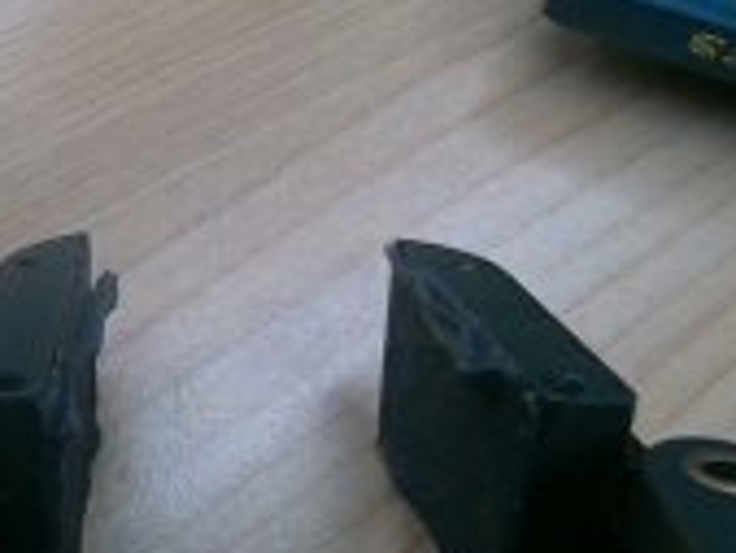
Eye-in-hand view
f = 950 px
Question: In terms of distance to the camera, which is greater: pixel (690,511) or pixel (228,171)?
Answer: pixel (228,171)

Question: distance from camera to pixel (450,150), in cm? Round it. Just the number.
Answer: 14

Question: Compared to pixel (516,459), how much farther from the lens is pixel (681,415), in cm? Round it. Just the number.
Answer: 5

